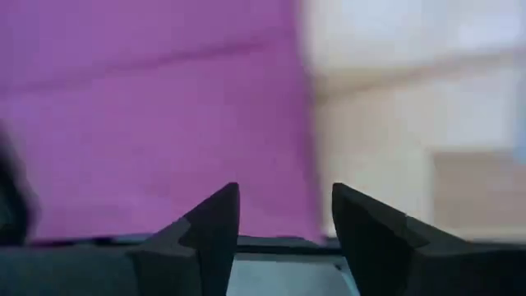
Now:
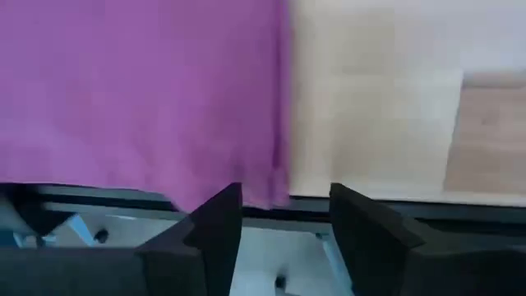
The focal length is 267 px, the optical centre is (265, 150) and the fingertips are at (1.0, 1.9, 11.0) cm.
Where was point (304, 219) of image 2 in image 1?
[327, 253]
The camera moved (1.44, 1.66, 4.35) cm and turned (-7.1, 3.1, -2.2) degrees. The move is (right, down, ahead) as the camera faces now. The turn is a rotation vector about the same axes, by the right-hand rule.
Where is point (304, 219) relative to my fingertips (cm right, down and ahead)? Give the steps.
Same point in image 1: (327, 253)
Lens distortion: small
With the camera's turn undone = (327, 253) rotated by (7.1, -3.1, 2.2) degrees = (307, 218)
Disparity in x = 307 − 304 = 3 px, too small to triangulate
Depth by eye ≈ 13.3 cm
Right of the camera = (x − centre x) × depth / focal length = (304 − 265) × 13.3 / 267 = 1.9 cm
Down from the camera = (y − centre y) × depth / focal length = (219 − 150) × 13.3 / 267 = 3.4 cm
Offset = (right, down, depth) − fingertips = (1.9, 3.4, 13.3) − (1.0, 1.9, 11.0) = (0.9, 1.5, 2.3) cm
If I closed now, would that point be between the fingertips? no
